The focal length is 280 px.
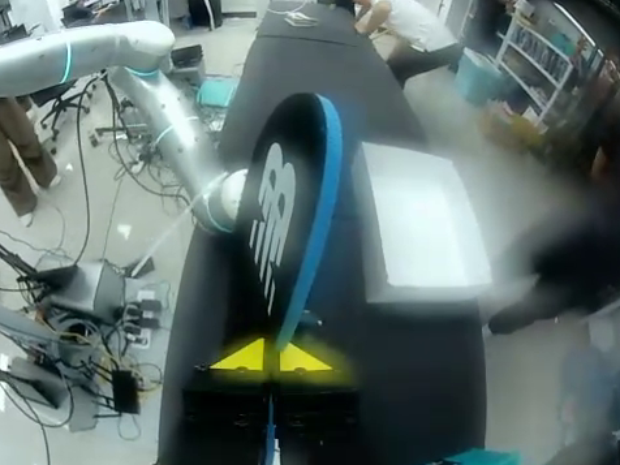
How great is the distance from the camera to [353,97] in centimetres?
95.6

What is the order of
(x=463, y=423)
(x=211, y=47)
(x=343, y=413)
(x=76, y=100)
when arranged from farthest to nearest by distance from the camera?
1. (x=211, y=47)
2. (x=76, y=100)
3. (x=463, y=423)
4. (x=343, y=413)

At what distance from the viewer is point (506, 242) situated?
5.810ft

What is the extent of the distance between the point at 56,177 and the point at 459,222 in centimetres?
251.2

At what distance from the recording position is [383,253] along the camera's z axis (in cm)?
50.6

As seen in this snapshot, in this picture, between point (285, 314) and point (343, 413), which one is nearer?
point (343, 413)

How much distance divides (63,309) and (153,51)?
1149mm

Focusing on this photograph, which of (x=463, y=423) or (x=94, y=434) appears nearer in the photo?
(x=463, y=423)

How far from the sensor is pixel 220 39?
2885 millimetres

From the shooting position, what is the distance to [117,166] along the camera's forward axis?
5.193ft

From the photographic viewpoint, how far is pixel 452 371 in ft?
1.63

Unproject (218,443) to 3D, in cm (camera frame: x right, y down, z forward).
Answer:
(-2.3, 5.9, 5.6)

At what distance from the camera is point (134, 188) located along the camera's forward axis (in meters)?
1.51

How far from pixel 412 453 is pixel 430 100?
10.538 feet

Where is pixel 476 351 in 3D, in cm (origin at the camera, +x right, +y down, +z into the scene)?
(40.8, 27.5, 52.7)

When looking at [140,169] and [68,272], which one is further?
[140,169]

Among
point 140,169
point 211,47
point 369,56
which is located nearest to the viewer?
point 369,56

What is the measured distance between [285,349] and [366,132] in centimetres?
85.3

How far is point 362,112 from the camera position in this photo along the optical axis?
90.6 cm

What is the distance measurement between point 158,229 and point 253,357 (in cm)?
153.0

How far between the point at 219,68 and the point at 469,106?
3.03m

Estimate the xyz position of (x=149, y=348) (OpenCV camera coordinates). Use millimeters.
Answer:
(-685, 507, 968)

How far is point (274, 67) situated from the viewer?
3.340ft
